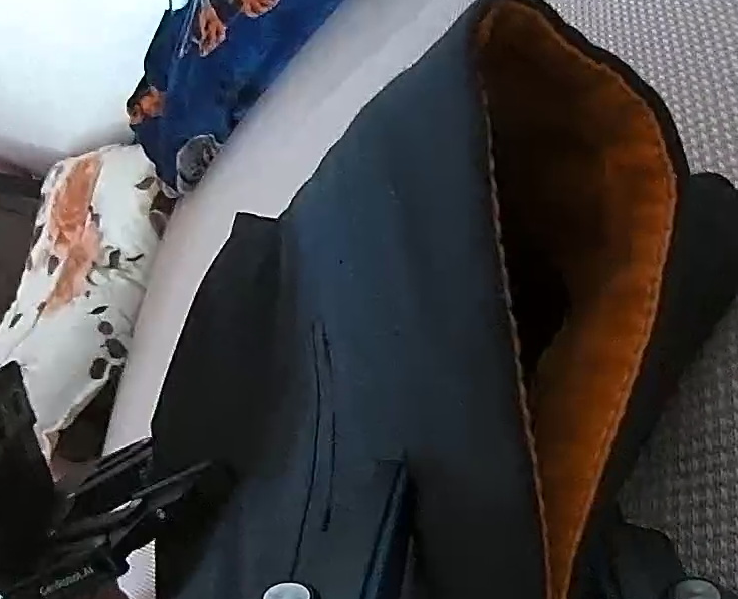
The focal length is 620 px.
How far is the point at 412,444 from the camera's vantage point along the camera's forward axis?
0.358ft

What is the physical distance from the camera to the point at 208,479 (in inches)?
10.41

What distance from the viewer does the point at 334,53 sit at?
1.490ft

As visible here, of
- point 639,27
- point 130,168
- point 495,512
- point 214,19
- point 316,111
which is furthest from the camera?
point 130,168

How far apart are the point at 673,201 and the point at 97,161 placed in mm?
1111

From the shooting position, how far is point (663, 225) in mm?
96

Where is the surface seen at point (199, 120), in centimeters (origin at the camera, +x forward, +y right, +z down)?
(72.3, -21.5, -21.8)

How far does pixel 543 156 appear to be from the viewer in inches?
4.29

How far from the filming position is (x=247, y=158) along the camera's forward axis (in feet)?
1.910

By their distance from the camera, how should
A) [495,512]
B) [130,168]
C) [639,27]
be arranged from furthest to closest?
1. [130,168]
2. [639,27]
3. [495,512]

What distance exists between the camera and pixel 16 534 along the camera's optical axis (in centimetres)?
25.6

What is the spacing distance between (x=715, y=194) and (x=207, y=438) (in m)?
0.245

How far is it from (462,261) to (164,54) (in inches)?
31.88

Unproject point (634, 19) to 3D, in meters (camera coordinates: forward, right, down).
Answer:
(0.163, 0.078, -0.088)

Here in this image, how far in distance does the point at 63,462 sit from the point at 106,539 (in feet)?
2.240

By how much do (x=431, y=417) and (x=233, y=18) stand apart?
57.9 cm

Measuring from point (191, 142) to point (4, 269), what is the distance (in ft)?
2.265

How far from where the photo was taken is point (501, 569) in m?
0.084

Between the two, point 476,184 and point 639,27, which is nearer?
point 476,184

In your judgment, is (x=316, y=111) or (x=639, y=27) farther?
(x=316, y=111)

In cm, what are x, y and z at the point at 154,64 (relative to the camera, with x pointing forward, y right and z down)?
(79.3, -31.4, -32.7)

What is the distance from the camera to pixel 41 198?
3.693 feet
